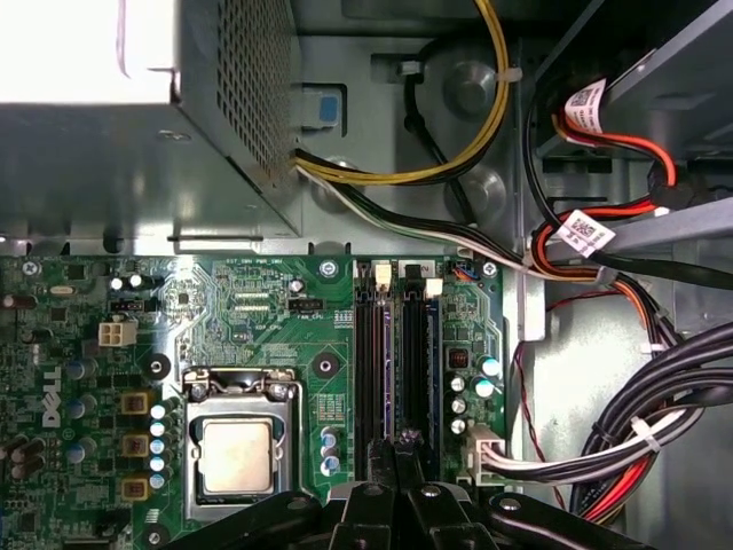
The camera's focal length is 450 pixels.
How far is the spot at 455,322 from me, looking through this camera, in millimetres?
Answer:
Approximately 205 mm.
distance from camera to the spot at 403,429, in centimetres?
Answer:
Approximately 19.4 cm.
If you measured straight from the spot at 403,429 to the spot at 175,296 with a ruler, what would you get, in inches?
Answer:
Approximately 4.6 in.
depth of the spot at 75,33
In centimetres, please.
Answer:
Approximately 6.3 cm.
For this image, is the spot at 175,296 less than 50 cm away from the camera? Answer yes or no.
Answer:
Yes.
